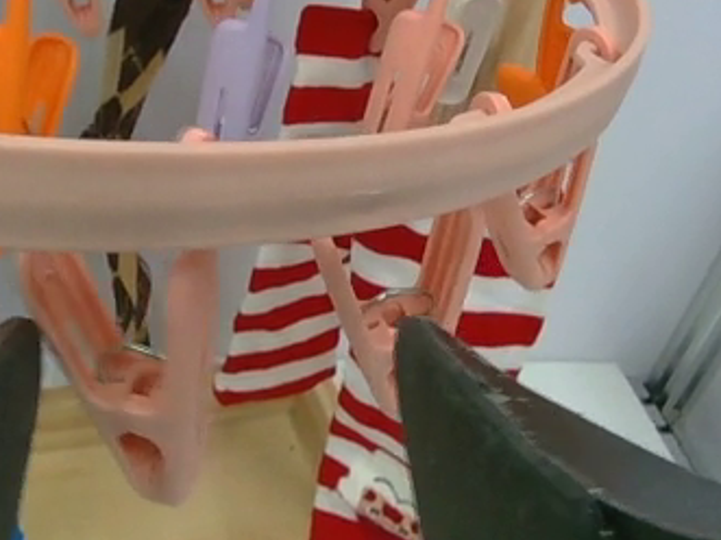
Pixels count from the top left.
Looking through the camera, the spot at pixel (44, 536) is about 51 centimeters away.
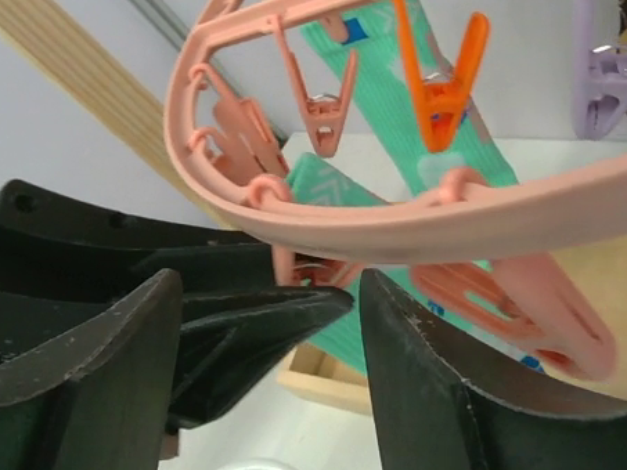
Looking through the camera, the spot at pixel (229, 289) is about 20 centimeters away.
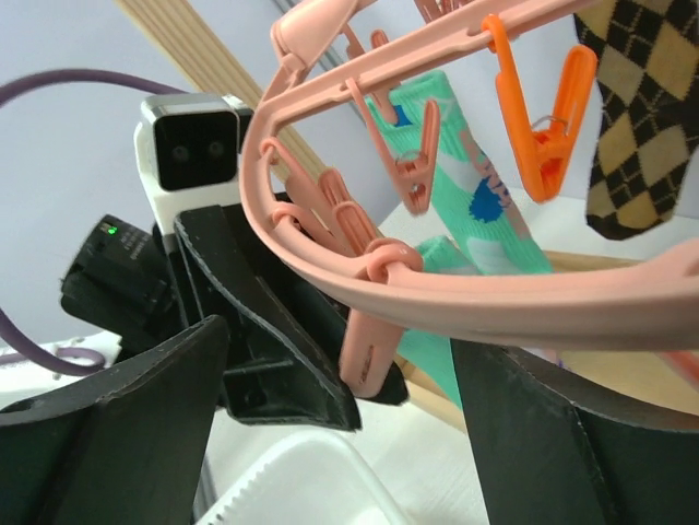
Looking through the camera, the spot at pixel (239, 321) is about 20 centimeters away.
